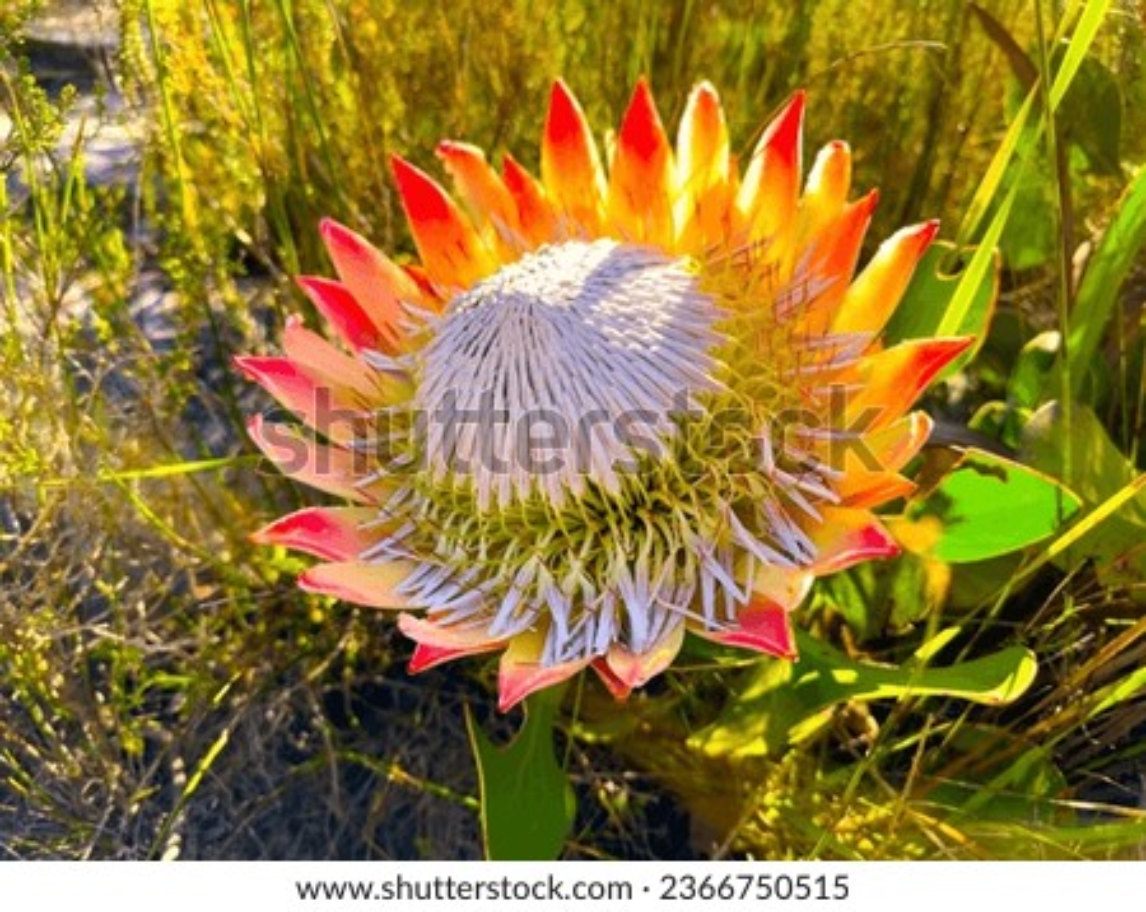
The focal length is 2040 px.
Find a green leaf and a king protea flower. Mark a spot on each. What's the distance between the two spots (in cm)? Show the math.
Green leaf: pixel (846, 681), depth ≈ 51.2 cm
King protea flower: pixel (602, 398), depth ≈ 48.9 cm
Gap in the image plane ≈ 9.4 cm
Depth gap = 51.2 - 48.9 = 2.3 cm
Distance = √(gap in the image plane² + depth gap²) = √(9.4² + 2.3²) = 9.7 cm
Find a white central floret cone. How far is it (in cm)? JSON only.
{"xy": [564, 370], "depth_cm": 49.1}
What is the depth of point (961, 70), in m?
0.615
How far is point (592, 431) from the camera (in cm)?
48.9
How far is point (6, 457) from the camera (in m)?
0.554
